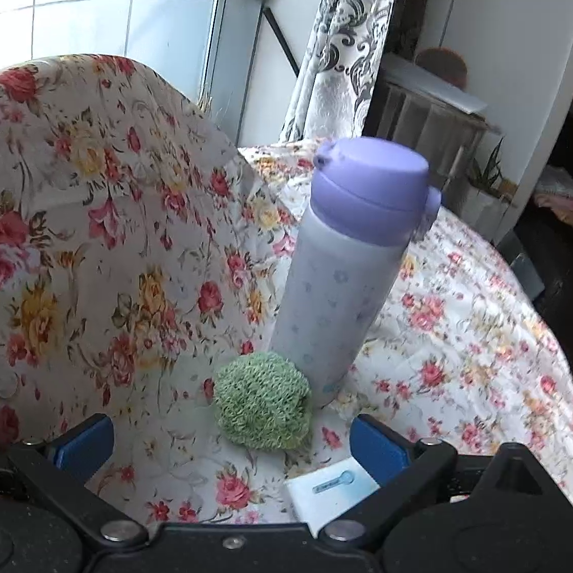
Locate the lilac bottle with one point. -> [347, 273]
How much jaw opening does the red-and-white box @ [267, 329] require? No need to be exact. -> There isn't a red-and-white box in this view.
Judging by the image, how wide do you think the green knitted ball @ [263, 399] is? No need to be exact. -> For the green knitted ball @ [263, 399], the width is 58 mm.
